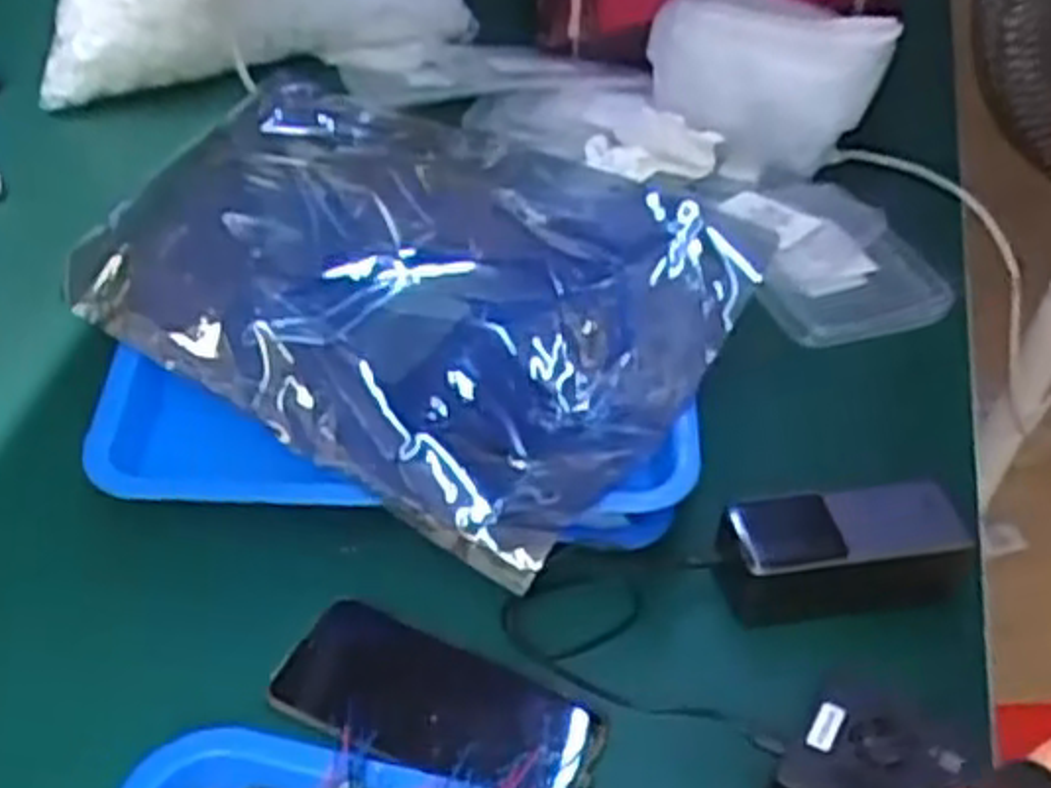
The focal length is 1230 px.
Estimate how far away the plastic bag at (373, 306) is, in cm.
71.6
